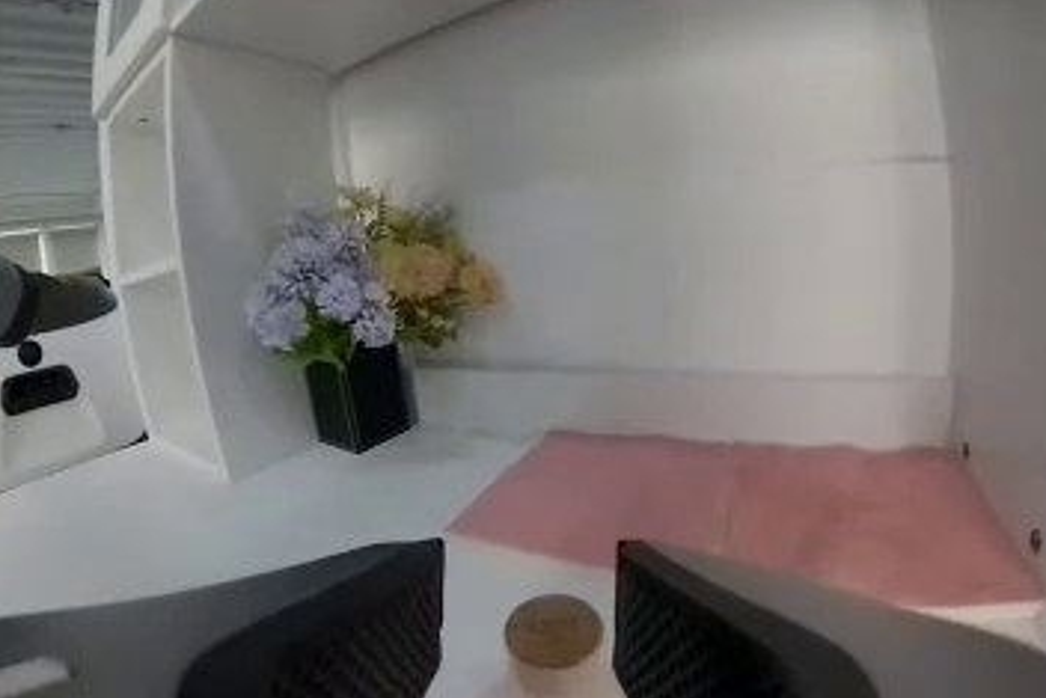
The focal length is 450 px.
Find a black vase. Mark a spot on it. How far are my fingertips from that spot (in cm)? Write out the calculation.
Where the fingertips would meet: at (512, 542), depth ≈ 10.7 cm
Black vase: at (361, 402), depth ≈ 50.0 cm
Forward = object depth - fingertip depth = 50.0 - 10.7 = 39.3 cm
Right of the fingertips ≈ -20.2 cm
Down from the fingertips ≈ 3.0 cm
Distance = sqrt(forward^2 + right^2 + down^2) = sqrt(39.3^2 + (-20.2)^2 + 3.0^2) = 44.3 cm
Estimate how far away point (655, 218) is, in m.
0.421
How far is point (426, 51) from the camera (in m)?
0.494
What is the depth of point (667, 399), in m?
0.433
